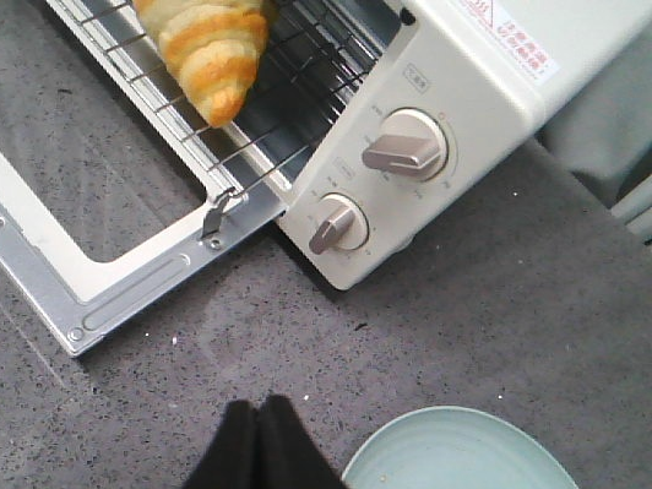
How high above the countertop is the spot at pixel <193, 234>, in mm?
32
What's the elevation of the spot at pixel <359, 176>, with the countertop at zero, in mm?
107
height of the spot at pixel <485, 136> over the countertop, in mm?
175
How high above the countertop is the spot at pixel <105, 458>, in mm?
0
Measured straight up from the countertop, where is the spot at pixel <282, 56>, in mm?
23
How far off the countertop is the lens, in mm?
342
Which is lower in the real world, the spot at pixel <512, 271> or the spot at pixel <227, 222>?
spot at pixel <512, 271>
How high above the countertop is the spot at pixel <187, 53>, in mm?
96
